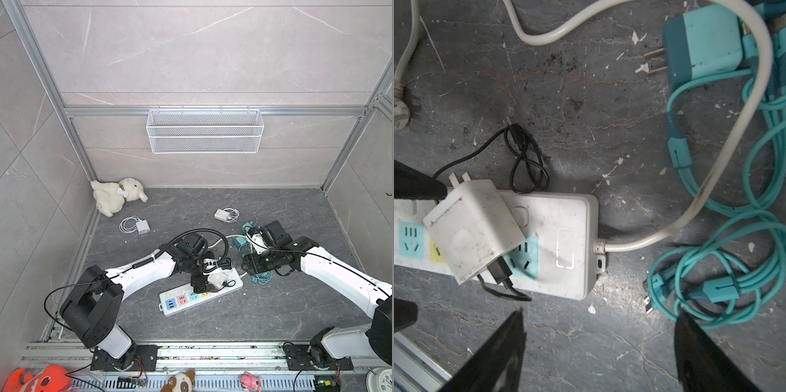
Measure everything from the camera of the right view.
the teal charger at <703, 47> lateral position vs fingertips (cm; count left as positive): -7.0
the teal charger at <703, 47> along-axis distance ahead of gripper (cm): 10.7
